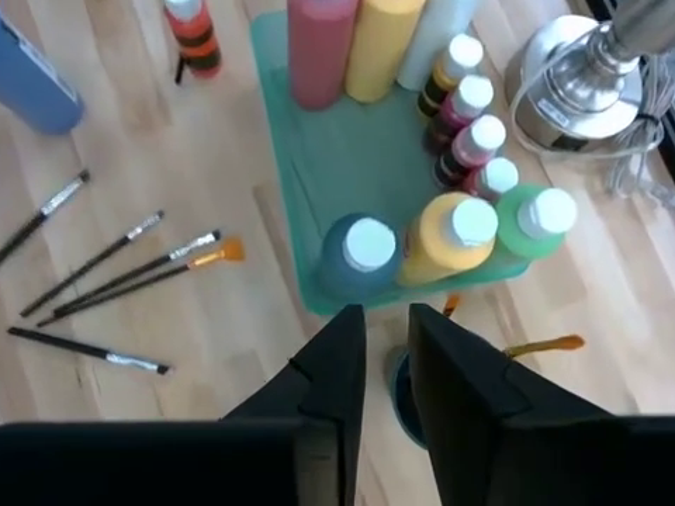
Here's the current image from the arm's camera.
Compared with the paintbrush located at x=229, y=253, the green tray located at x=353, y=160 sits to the right in the photo.
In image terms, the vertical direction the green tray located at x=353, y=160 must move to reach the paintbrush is down.
